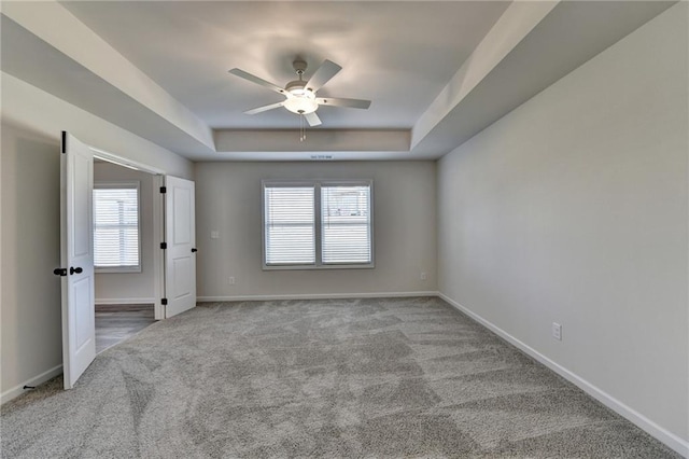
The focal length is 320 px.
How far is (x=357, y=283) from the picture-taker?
18.4ft

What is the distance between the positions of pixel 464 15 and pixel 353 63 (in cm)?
97

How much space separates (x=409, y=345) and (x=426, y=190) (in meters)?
3.10

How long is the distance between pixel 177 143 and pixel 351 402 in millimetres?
3870

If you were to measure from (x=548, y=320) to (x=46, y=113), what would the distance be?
15.2ft

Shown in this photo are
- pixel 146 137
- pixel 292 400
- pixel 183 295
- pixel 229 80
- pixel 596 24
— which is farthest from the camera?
pixel 183 295

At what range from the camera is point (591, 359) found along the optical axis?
7.57ft

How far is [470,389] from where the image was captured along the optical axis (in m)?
2.42

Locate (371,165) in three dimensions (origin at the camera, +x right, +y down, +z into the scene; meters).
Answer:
(0.49, -1.13, 5.60)

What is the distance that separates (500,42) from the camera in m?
2.19

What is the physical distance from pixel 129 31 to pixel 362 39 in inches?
66.6

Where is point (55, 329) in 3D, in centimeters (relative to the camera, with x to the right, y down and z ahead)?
(-252, 87, 277)

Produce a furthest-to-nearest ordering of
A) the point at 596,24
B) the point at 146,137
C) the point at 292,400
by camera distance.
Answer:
the point at 146,137
the point at 292,400
the point at 596,24

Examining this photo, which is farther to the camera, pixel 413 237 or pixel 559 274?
pixel 413 237

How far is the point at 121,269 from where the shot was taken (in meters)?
5.54

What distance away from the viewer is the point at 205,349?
11.0 feet

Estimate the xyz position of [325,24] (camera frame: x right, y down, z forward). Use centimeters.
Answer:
(-13, -144, 222)

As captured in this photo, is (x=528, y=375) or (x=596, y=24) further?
(x=528, y=375)

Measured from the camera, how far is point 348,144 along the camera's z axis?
15.9 feet

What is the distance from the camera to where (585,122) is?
2.32 m

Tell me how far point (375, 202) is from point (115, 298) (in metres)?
4.85

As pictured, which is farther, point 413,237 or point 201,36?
point 413,237

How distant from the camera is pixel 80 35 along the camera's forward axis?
7.11 ft
